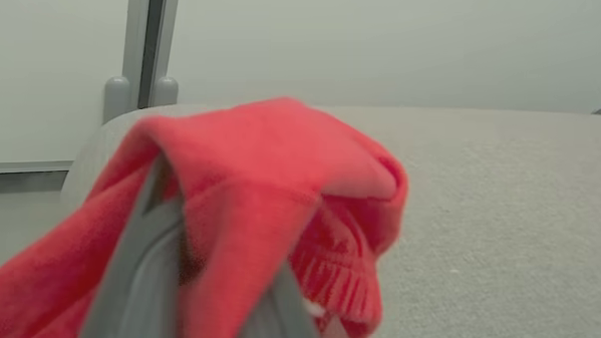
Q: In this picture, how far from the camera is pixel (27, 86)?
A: About 67.5 cm
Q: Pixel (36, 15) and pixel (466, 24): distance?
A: About 75.7 cm
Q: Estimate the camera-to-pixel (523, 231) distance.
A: About 39.6 cm
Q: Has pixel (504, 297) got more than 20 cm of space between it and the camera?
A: Yes
